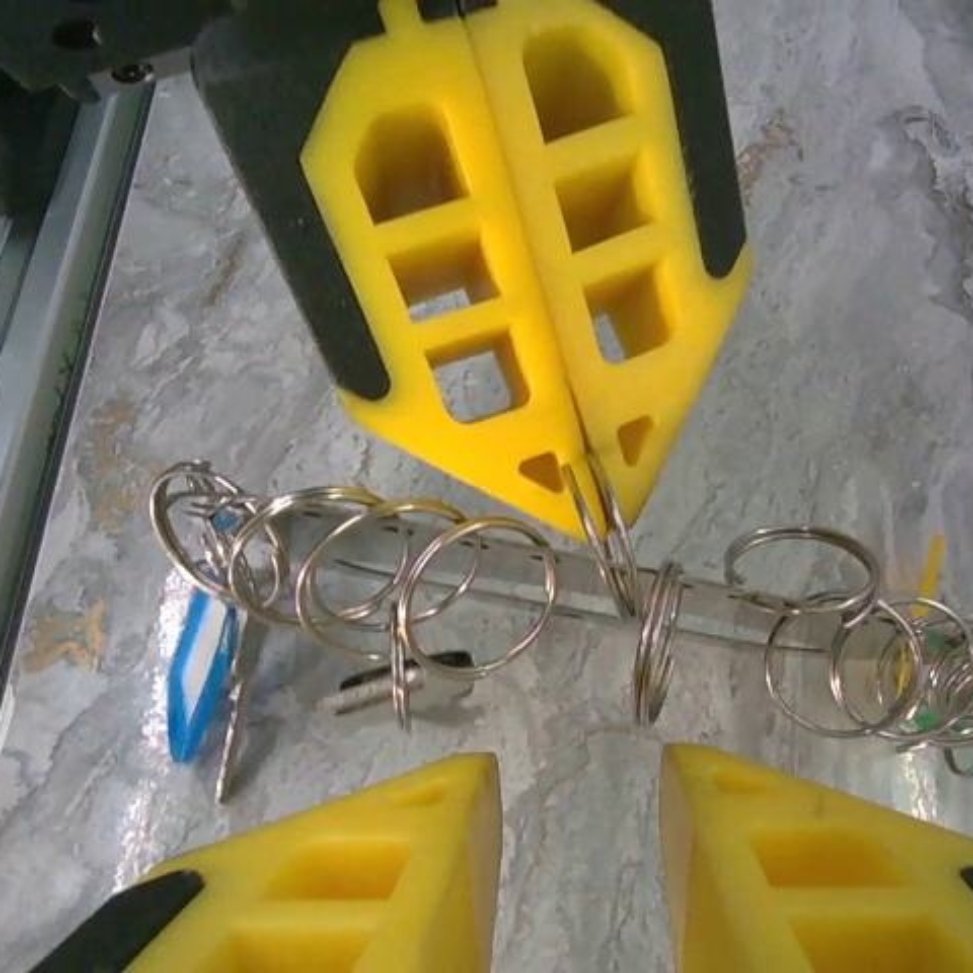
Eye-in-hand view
If this photo were mirrored left-to-right, would the blue tag located at <197, 674> then appear to the right of the grey key located at <380, 694>?
[A] yes [B] no
Answer: [A] yes
Which way, left or right, would I slide the gripper in a photo edit to move it toward the grey key located at <380, 694>?
[A] left [B] right
Answer: [A] left
To tap the blue tag located at <197, 674> on the edge nearest to the gripper, which edge should the gripper aim for, right or left as seen by the camera?
[A] right [B] left
Answer: [A] right
